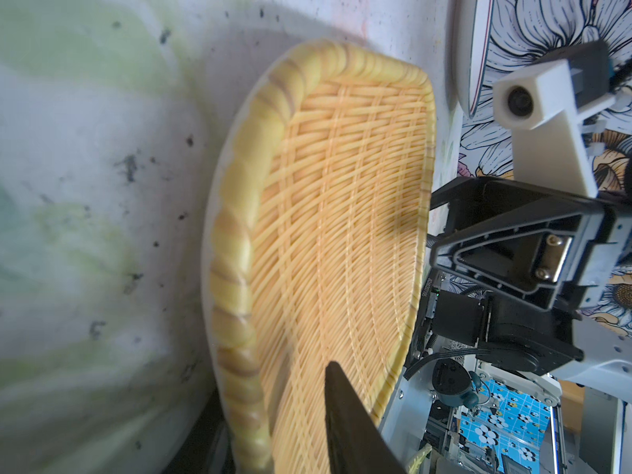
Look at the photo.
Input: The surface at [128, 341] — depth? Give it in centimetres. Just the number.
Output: 6.2
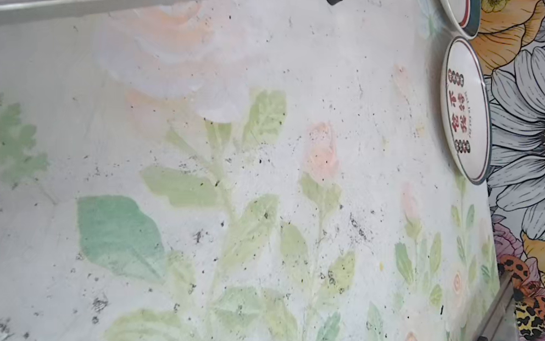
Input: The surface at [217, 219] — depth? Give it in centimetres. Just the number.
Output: 22.1
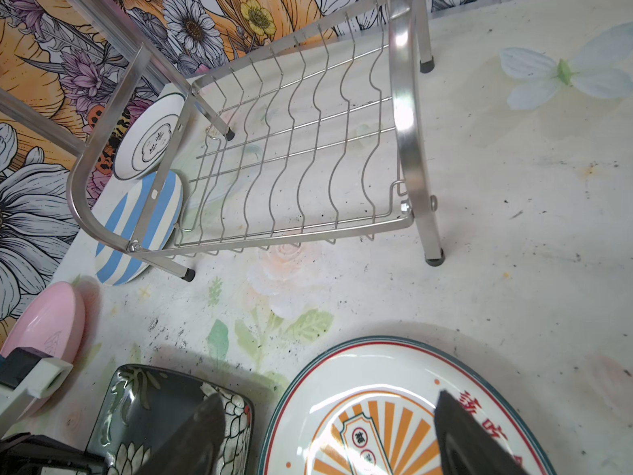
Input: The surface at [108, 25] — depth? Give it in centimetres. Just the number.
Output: 61.0
